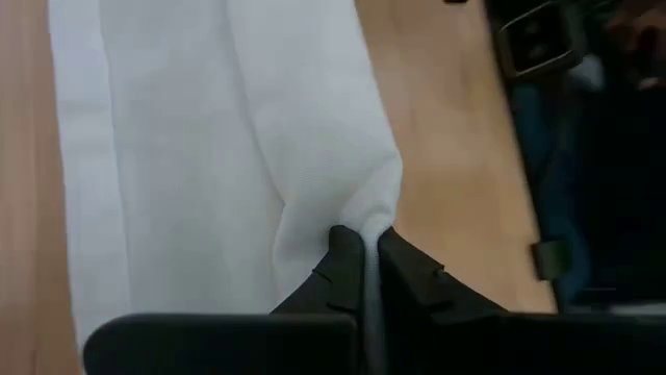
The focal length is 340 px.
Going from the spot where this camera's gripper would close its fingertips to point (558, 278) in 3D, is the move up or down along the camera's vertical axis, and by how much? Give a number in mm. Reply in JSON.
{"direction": "down", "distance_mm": 48}

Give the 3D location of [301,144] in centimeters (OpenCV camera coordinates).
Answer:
(-1.3, -1.8, 12.7)

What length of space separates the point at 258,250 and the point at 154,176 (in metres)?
0.04

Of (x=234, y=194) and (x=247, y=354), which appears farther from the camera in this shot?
(x=234, y=194)

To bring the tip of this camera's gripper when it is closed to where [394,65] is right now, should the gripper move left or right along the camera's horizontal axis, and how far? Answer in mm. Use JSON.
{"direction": "right", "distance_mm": 26}

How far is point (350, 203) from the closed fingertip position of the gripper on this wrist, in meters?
0.02

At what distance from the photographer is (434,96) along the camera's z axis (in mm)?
221

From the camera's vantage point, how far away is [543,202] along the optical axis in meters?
0.27

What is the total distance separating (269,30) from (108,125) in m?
0.07

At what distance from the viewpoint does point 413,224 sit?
0.18 m

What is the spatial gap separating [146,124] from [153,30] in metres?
0.04

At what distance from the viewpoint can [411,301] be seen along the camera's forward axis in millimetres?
66

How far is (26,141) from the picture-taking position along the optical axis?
3.79 inches

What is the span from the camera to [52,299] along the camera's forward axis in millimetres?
92

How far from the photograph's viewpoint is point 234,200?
0.12 metres

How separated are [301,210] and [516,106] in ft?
0.80

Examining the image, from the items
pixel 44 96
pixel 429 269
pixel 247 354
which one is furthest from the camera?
pixel 44 96

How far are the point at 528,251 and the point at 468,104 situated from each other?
11.7 cm

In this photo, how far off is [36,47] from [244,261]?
0.09 metres

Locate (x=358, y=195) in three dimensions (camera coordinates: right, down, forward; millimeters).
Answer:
(8, 1, 117)

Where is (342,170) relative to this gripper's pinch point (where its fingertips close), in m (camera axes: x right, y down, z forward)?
(-0.008, -0.027, 0.012)

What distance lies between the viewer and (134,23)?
121 millimetres

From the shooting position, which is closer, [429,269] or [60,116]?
[429,269]

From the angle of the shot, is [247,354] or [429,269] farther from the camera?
[429,269]

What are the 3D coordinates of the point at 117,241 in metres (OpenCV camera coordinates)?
(-0.068, 0.015, 0.104)

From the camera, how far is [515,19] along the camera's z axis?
276 millimetres

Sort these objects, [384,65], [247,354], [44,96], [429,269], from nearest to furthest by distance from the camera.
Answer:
1. [247,354]
2. [429,269]
3. [44,96]
4. [384,65]
